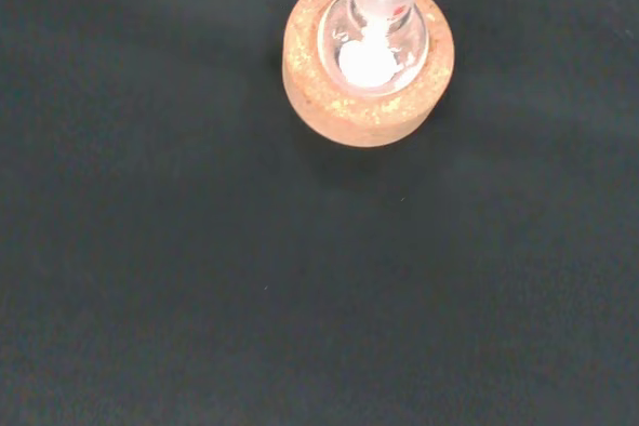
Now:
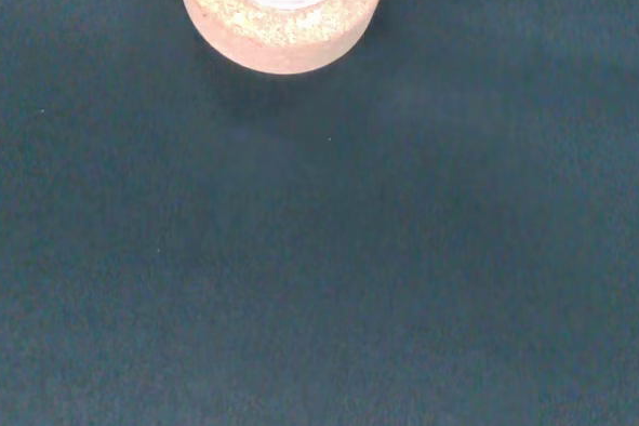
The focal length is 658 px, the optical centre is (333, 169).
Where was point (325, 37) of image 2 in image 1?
[404, 119]
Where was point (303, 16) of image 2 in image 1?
[385, 103]
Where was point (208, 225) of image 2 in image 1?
[305, 269]
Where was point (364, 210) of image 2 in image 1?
[432, 259]
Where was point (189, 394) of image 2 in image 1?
[291, 409]
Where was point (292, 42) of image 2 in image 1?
[377, 123]
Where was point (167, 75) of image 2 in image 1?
[272, 147]
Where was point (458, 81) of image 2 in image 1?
[508, 154]
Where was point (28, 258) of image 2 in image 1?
[164, 294]
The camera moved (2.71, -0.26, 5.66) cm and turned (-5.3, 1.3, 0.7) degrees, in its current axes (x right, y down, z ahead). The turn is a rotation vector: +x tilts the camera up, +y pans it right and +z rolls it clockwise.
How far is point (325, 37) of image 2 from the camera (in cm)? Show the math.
In image 1: (404, 119)
Lens distortion: small
With the camera's turn undone = (404, 119) rotated by (5.3, -1.3, -0.7) degrees = (389, 57)
Disparity in x = 389 - 325 = 64 px
Pixels from centre = 389 - 333 = 56 px
Depth = (focal length × move right - pixels from centre × move ahead) / disparity = (658 × 2.71 - 56 × 5.66) / 64 = (1783.18 - 316.96) / 64 = 1466.22 / 64 = 22.9 cm
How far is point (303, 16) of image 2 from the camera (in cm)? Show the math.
In image 1: (385, 103)
Lens distortion: small
With the camera's turn undone = (385, 103) rotated by (5.3, -1.3, -0.7) degrees = (369, 40)
Disparity in x = 369 - 303 = 66 px
Pixels from centre = 369 - 333 = 36 px
Depth = (focal length × move right - pixels from centre × move ahead) / disparity = (658 × 2.71 - 36 × 5.66) / 66 = (1783.18 - 203.76) / 66 = 1579.42 / 66 = 23.9 cm
